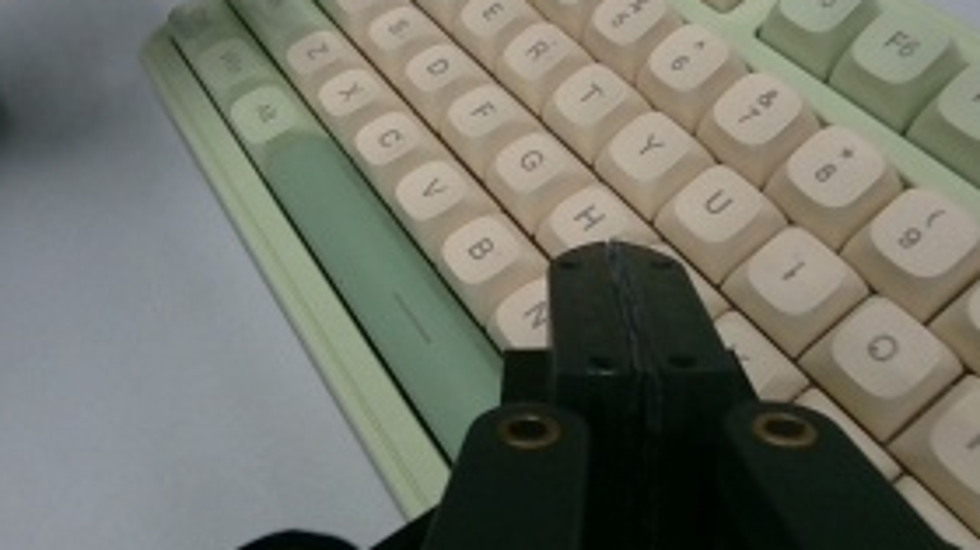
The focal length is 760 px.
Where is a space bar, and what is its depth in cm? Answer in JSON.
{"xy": [442, 359], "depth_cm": 13.8}
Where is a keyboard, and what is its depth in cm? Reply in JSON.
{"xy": [544, 57], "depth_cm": 16.8}
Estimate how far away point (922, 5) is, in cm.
15.5
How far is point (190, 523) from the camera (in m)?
0.16
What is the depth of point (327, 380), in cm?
15.1
